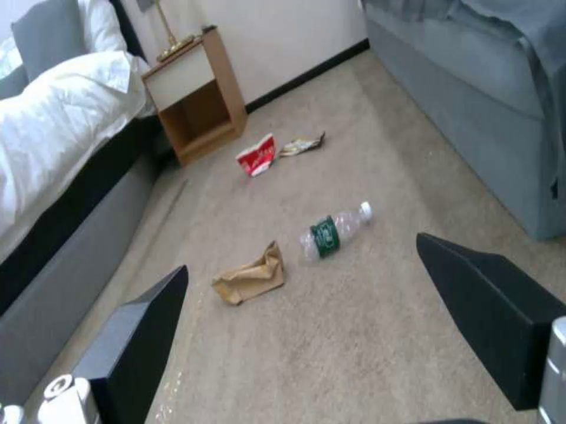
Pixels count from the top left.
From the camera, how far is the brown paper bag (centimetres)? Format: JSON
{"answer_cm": 67.8}
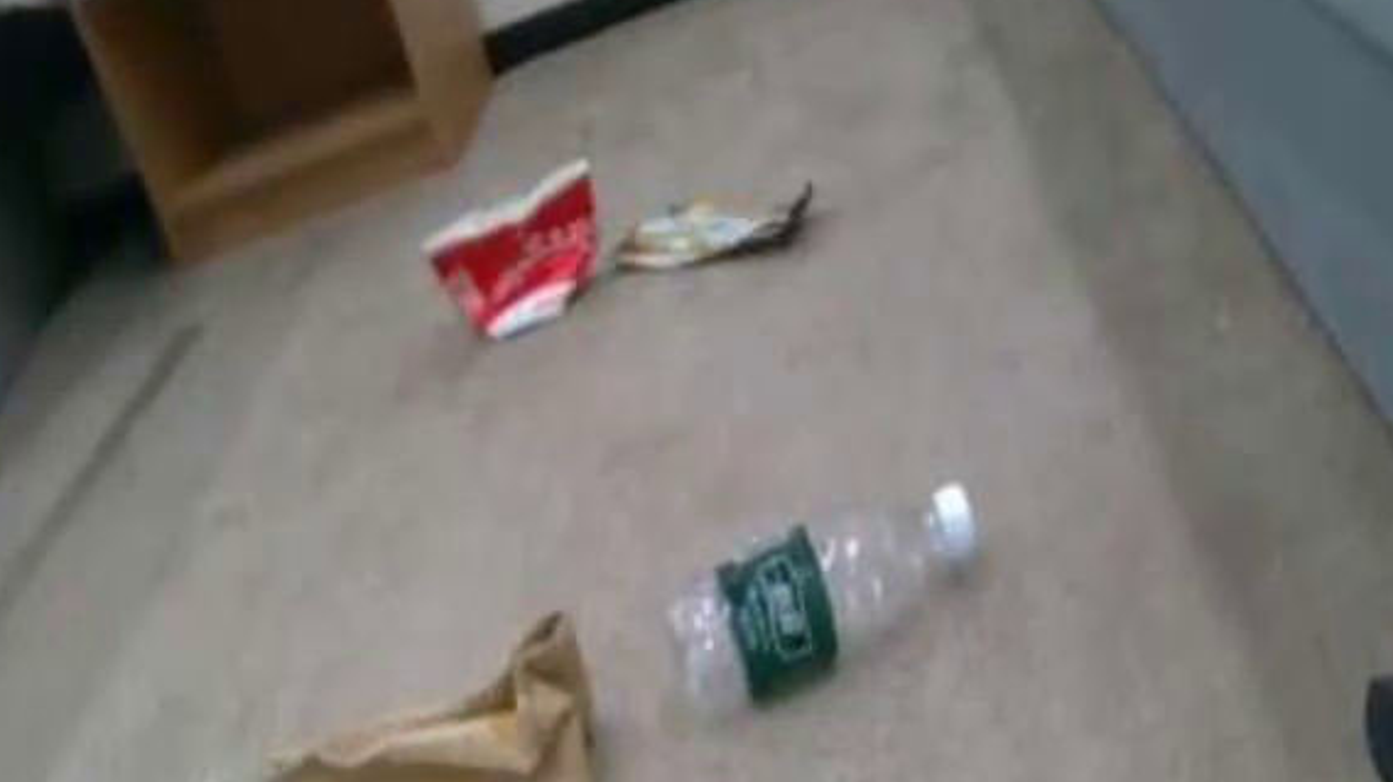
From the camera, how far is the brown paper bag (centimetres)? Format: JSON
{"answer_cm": 63.2}
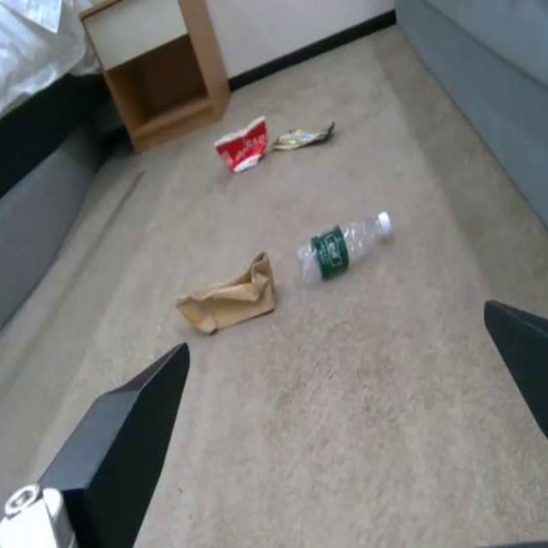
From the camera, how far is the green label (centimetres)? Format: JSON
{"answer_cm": 64.3}
